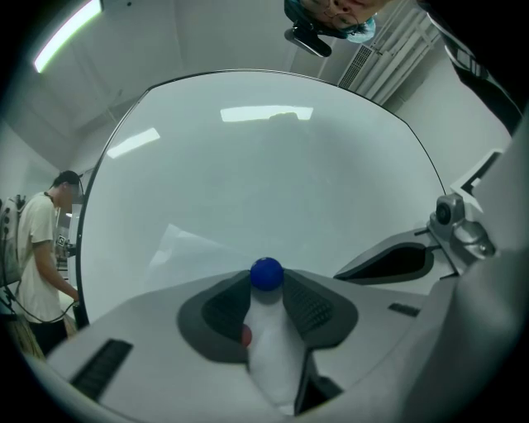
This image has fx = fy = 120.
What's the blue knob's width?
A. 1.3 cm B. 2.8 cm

B

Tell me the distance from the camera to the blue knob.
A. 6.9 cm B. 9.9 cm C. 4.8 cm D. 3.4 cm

B

